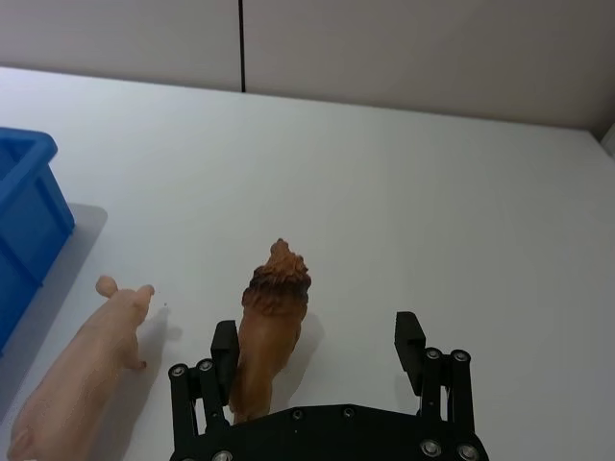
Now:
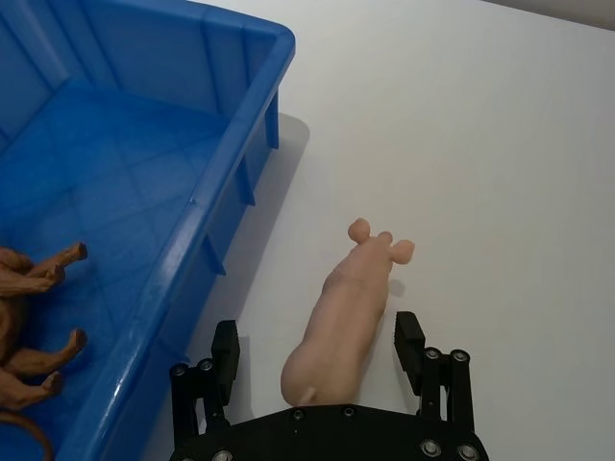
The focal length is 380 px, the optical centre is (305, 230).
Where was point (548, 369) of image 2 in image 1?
[307, 373]
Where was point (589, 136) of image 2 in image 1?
[349, 181]
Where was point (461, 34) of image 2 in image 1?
[250, 119]
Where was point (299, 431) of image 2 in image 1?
on the gripper
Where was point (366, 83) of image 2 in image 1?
[164, 167]
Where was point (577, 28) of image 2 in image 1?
[341, 105]
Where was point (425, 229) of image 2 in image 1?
[206, 278]
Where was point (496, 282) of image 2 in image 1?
hidden
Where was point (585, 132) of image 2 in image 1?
[346, 178]
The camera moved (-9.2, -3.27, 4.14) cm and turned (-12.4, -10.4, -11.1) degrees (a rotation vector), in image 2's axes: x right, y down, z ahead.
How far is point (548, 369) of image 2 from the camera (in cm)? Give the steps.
In image 1: (307, 373)
Lens distortion: small
Corrected for the turn = (307, 373) rotated by (12.4, 10.4, 11.1) degrees = (356, 291)
Disparity in x = 356 - 548 = -192 px
Pixels from centre = 356 - 305 = 51 px
Depth = (focal length * move right - pixels from centre * move ahead) / disparity = (380 * (-9.2) - 51 * 4.14) / (-192) = (-3496 - 211.14) / (-192) = -3707.14 / (-192) = 19.3 cm
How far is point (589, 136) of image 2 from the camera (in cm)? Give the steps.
In image 1: (349, 181)
Lens distortion: small
Corrected for the turn = (349, 181) rotated by (12.4, 10.4, 11.1) degrees = (443, 108)
Disparity in x = 443 - 589 = -146 px
Pixels from centre = 443 - 305 = 138 px
Depth = (focal length * move right - pixels from centre * move ahead) / disparity = (380 * (-9.2) - 138 * 4.14) / (-146) = (-3496 - 571.32) / (-146) = -4067.32 / (-146) = 27.9 cm
